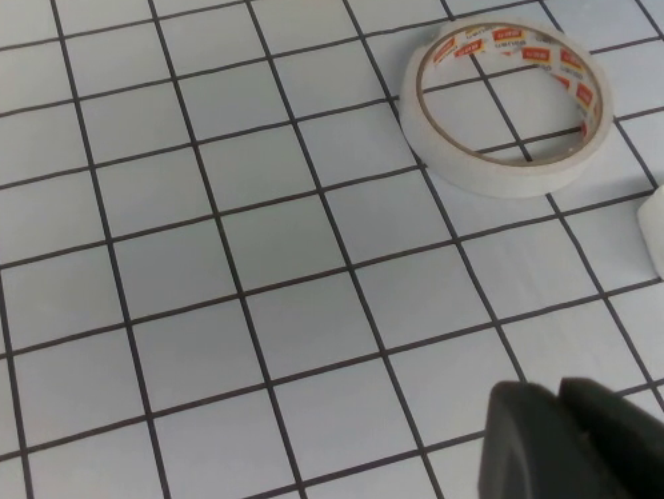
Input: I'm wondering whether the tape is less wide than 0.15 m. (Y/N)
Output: Y.
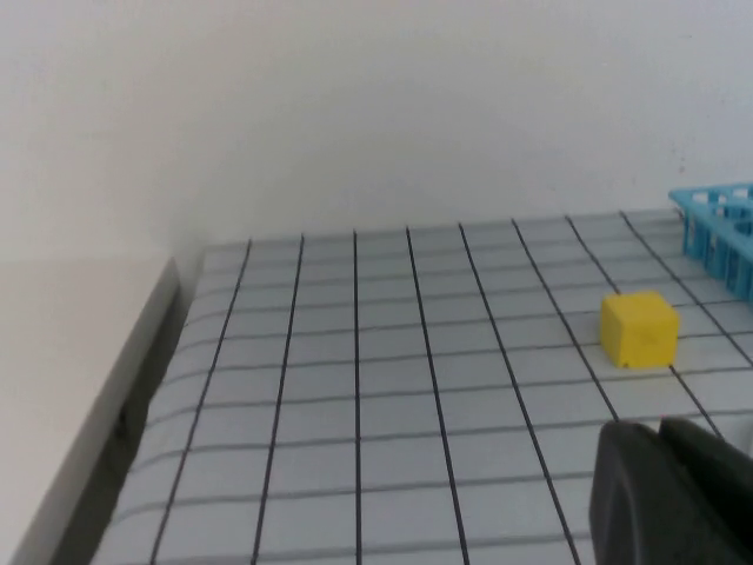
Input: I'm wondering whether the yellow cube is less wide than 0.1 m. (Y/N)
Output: Y.
